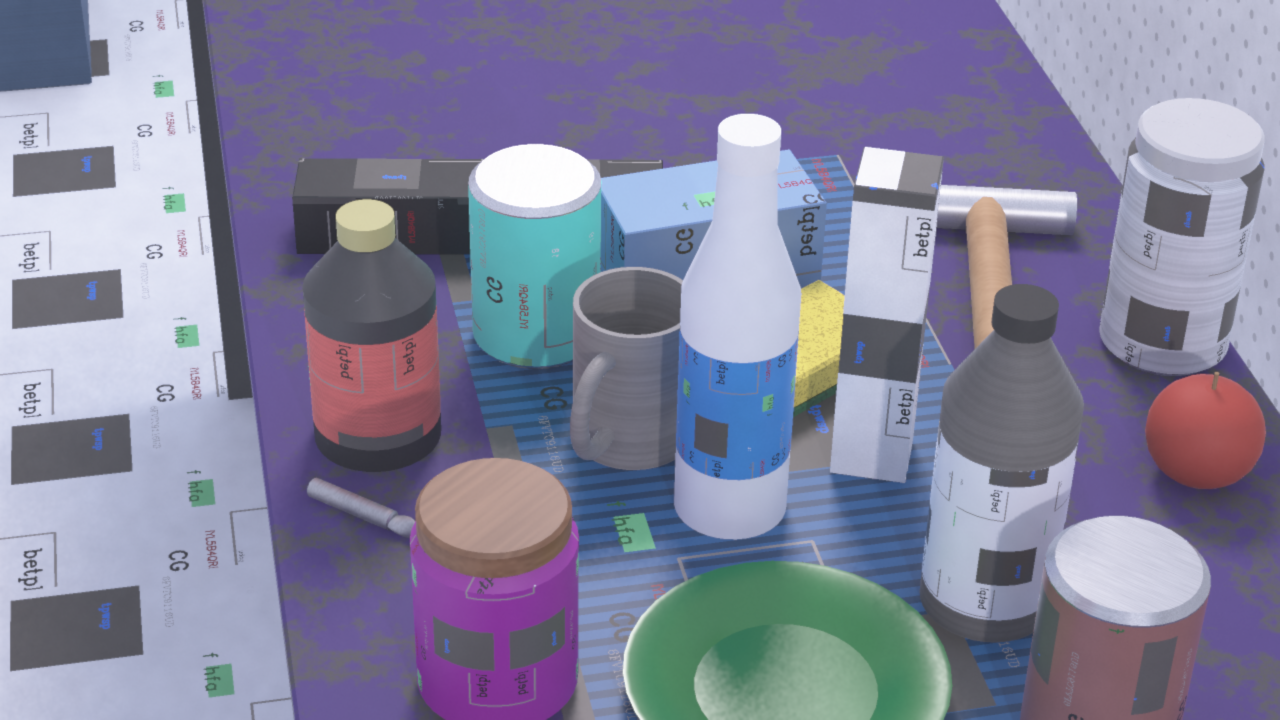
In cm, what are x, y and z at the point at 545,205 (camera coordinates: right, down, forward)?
(-5.2, -8.4, 130.5)

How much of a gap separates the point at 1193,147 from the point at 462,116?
51.7 cm

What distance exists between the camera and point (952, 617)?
3.908ft

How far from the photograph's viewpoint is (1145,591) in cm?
106.0

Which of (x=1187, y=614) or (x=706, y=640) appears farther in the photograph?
(x=706, y=640)

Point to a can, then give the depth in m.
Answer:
[531, 251], 1.315 m

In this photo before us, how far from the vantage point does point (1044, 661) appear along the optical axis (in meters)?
1.092

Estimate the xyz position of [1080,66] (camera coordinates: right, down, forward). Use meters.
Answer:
(0.395, -0.263, 2.141)

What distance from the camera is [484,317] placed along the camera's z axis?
4.457 feet

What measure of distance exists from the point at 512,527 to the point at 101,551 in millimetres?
1301

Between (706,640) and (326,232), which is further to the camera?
(326,232)

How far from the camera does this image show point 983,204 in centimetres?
147.1

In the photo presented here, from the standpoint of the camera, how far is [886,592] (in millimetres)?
1197

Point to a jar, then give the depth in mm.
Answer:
(495,592), 1076 mm

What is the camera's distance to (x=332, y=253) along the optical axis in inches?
49.00

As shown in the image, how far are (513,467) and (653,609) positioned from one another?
0.391 feet

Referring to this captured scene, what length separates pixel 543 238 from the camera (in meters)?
1.311

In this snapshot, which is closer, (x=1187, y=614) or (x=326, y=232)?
(x=1187, y=614)

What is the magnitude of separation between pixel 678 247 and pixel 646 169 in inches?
4.18
